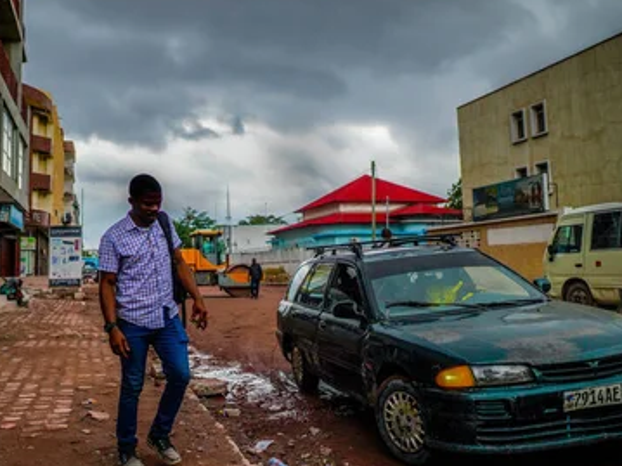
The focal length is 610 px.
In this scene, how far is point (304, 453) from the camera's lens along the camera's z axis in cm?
462

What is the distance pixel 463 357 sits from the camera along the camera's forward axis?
377cm

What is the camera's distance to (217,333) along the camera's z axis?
1276 centimetres

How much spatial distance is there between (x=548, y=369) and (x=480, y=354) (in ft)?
1.25

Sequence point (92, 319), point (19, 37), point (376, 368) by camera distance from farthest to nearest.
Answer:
point (19, 37) > point (92, 319) > point (376, 368)

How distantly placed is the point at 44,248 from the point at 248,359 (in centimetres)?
5378

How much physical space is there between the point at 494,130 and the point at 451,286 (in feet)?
93.9

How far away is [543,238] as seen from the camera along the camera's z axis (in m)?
25.5

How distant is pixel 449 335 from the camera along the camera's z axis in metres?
4.13

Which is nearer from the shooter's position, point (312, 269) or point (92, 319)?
point (312, 269)

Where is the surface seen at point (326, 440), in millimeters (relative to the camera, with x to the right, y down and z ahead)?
(109, 1638, 4891)

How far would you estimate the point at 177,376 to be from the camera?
11.9 ft

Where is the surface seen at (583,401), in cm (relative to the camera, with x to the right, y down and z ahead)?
(155, 97, 374)

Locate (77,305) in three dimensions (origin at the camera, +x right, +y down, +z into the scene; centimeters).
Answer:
(-791, 247, 1985)

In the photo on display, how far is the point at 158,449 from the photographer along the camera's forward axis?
371 cm

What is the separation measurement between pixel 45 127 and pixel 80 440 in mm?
47022

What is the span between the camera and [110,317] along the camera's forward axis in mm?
3444

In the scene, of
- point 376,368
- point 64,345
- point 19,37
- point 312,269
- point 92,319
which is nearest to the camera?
point 376,368

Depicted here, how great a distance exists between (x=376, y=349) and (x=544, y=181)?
958 inches

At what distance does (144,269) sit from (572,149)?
89.8 ft

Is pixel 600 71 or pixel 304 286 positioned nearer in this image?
pixel 304 286

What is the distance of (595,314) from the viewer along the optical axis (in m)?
4.73

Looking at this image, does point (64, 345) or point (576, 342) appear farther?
point (64, 345)
